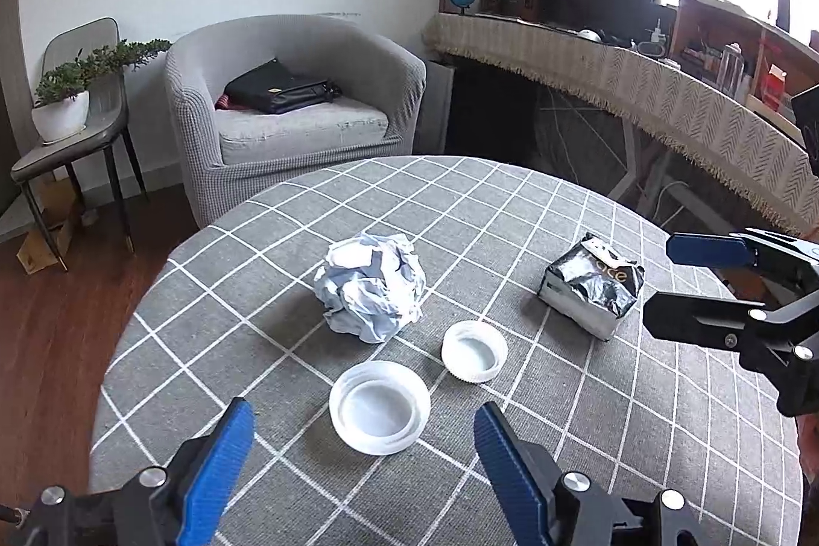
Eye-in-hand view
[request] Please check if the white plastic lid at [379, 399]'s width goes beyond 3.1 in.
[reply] no
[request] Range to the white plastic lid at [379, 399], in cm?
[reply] Approximately 15.4 cm.
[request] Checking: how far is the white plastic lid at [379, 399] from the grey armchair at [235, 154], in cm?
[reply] 86.7 cm or so.
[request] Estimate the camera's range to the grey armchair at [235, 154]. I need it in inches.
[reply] Depth: 33.0 in.
